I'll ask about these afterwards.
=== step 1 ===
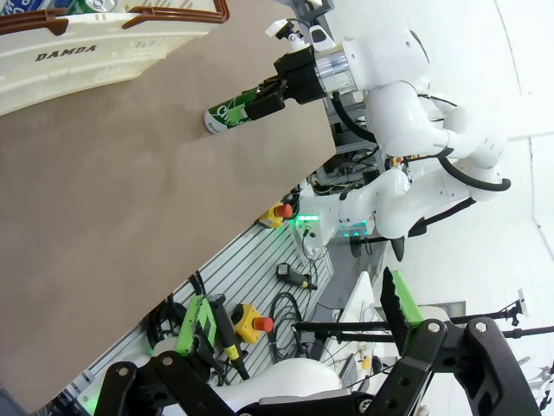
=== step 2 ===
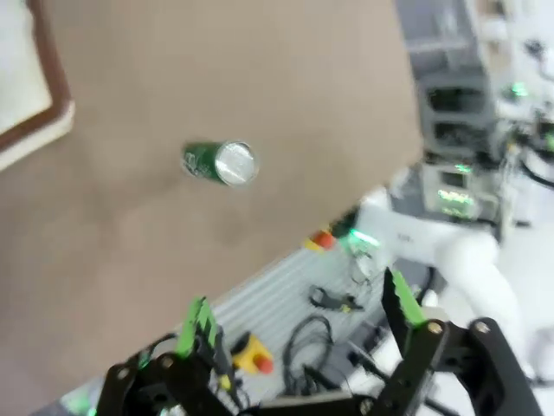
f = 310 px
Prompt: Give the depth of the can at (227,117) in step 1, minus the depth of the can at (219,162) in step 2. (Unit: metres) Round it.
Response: 0.2 metres

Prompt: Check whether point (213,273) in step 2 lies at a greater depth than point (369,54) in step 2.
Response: No

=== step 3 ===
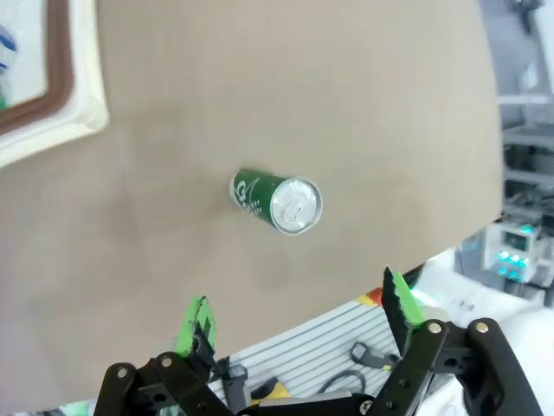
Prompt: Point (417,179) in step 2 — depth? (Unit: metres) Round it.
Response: 2.8 metres

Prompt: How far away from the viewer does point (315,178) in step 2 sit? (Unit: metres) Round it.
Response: 0.6 metres

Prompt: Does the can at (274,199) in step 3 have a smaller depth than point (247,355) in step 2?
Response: Yes

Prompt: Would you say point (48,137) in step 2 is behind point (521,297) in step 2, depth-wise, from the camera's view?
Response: No

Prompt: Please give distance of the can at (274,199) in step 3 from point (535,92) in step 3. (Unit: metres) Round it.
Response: 4.2 metres

